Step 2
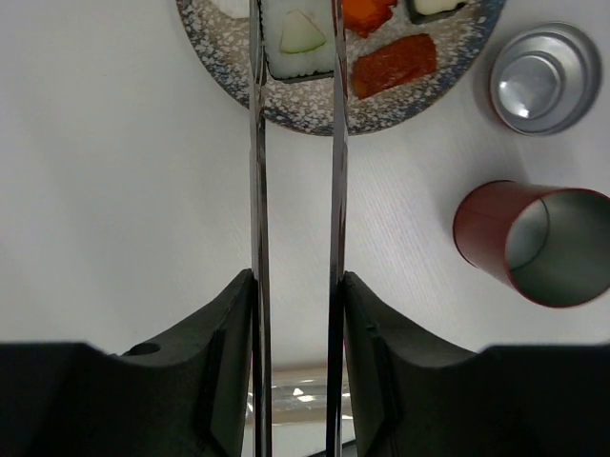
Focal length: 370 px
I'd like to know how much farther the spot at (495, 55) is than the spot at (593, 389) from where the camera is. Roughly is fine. Approximately 0.29 m.
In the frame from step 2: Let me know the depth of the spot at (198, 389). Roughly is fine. Approximately 0.06 m.
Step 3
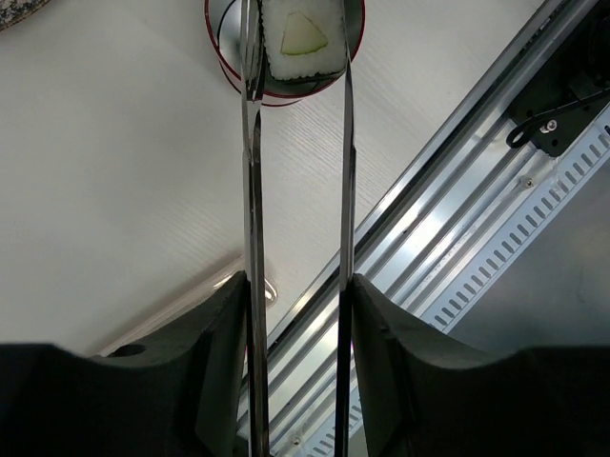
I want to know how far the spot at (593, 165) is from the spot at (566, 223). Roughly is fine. Approximately 0.06 m.
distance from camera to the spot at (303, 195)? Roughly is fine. Approximately 0.32 m.
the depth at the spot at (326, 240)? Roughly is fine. Approximately 0.34 m.
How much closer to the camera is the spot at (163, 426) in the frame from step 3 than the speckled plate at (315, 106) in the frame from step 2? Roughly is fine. 0.26 m.
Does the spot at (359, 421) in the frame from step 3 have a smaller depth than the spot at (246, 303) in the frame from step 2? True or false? False.
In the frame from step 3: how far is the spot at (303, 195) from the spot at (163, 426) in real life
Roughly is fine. Approximately 0.27 m.
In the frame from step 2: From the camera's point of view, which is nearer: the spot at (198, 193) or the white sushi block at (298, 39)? The white sushi block at (298, 39).
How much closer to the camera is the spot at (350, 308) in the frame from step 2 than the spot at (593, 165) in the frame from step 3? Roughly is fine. 0.24 m.
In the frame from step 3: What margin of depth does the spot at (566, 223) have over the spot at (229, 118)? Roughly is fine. Approximately 0.08 m.
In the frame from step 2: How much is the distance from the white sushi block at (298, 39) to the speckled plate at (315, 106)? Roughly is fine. Approximately 0.19 m.
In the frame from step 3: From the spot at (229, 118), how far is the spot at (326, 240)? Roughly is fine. Approximately 0.13 m.
